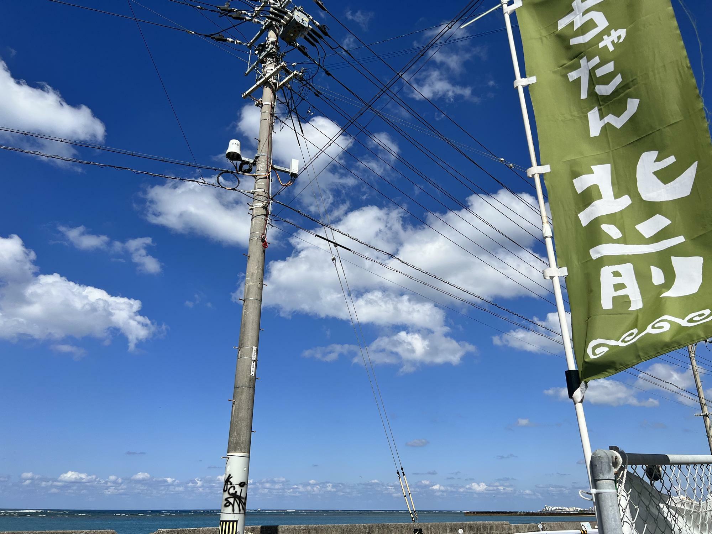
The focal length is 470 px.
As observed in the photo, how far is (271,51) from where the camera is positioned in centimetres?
1212

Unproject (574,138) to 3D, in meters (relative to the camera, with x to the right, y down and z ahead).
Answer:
(1.77, -1.04, 3.78)

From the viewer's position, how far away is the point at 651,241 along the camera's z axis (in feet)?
10.5

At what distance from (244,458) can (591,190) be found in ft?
24.3

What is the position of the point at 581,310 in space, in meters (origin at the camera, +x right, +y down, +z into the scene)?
(1.64, 0.31, 3.40)

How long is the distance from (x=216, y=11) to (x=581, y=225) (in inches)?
499

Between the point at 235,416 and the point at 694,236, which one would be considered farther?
the point at 235,416

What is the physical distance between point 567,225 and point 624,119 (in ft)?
2.85

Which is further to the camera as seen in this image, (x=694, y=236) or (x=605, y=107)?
(x=605, y=107)

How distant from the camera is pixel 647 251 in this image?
319 cm

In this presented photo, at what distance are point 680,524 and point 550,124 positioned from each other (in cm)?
301

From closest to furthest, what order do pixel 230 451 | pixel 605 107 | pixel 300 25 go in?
pixel 605 107, pixel 230 451, pixel 300 25

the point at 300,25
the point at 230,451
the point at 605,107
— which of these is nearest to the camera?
the point at 605,107

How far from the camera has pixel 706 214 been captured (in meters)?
2.98

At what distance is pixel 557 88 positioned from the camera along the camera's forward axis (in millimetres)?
4016

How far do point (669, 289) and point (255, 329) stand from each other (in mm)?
7557

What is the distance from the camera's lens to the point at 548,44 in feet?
13.8

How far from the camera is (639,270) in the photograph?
3199mm

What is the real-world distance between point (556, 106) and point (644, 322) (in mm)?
1958

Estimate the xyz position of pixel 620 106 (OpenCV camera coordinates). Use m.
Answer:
(1.99, -1.20, 3.52)

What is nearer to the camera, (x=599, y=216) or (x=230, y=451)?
(x=599, y=216)

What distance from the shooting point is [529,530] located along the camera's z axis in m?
17.2

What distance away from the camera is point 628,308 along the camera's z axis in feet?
10.5
